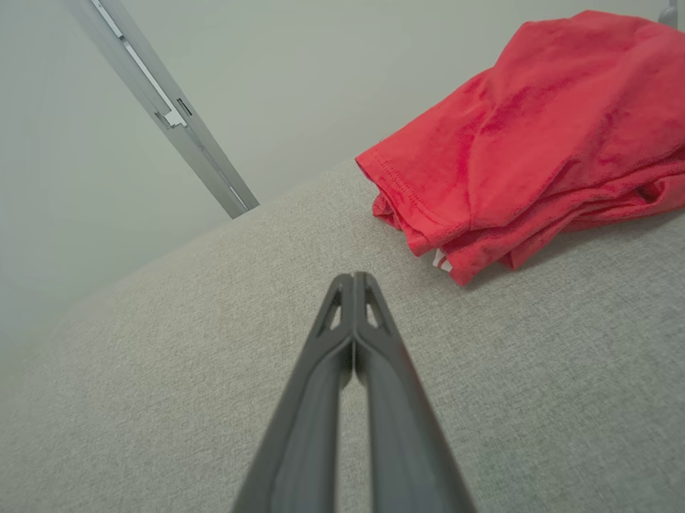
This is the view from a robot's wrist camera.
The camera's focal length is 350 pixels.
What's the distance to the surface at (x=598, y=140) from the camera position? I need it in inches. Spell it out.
seven inches
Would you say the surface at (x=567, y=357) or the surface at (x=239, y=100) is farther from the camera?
the surface at (x=239, y=100)
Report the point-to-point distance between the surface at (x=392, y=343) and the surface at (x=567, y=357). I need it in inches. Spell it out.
five inches
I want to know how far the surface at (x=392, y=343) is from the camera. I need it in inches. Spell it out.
three inches
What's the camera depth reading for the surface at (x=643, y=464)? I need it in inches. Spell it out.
five inches
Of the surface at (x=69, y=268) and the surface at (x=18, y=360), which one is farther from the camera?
the surface at (x=69, y=268)
